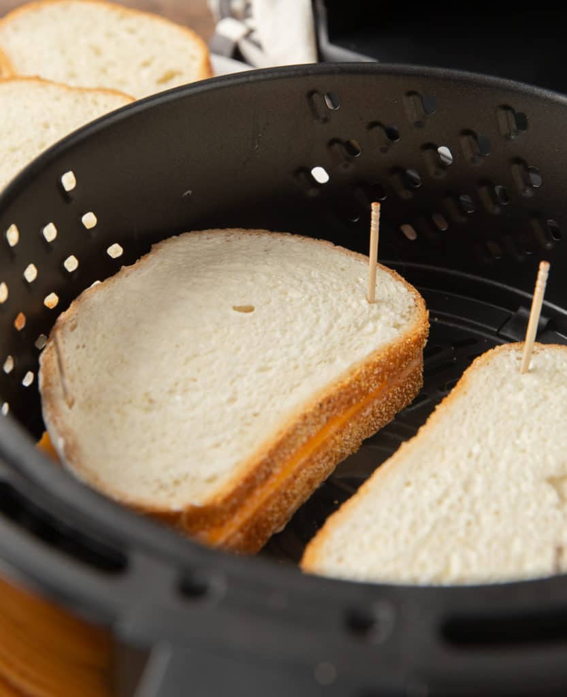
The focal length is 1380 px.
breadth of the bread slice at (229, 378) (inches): 4
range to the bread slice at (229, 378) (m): 0.45
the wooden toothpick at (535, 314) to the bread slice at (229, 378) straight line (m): 0.10
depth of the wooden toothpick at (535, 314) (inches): 17
